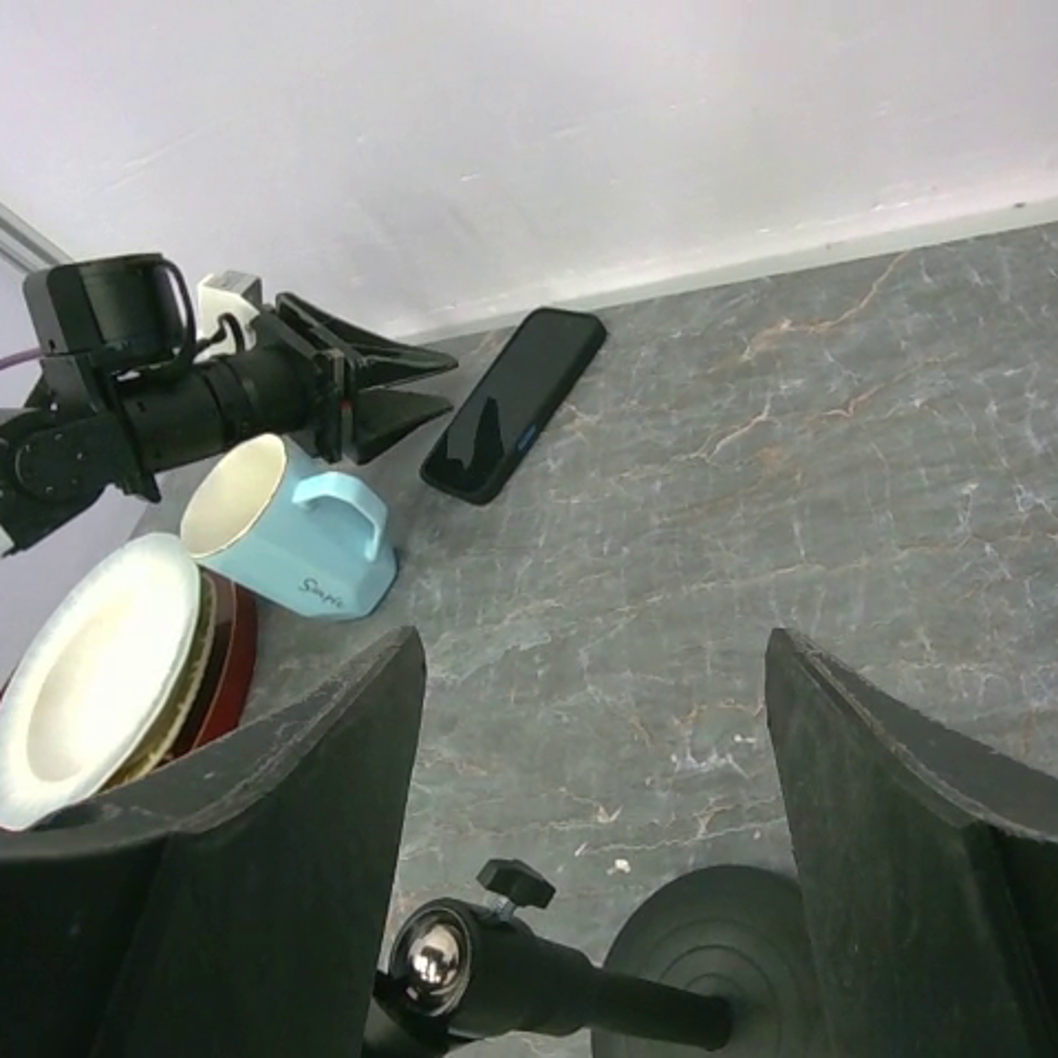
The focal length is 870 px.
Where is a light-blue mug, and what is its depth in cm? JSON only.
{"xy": [289, 527], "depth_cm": 47.8}
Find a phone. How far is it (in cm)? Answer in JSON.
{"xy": [549, 351], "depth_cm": 57.9}
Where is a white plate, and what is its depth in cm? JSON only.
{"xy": [93, 682], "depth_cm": 59.8}
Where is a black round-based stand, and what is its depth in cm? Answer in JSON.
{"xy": [721, 935], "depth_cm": 32.1}
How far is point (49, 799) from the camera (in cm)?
52.9
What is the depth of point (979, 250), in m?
0.45
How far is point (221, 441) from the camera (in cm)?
50.6
